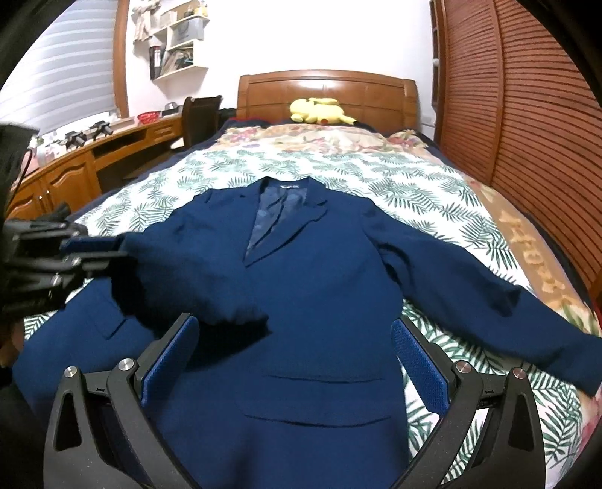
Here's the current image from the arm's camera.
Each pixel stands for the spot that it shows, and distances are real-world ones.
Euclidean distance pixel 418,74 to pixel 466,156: 1.024 m
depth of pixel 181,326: 0.093 m
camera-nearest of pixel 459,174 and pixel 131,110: pixel 459,174
